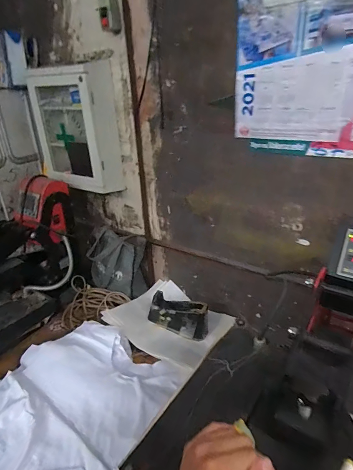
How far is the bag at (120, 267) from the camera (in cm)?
120.2
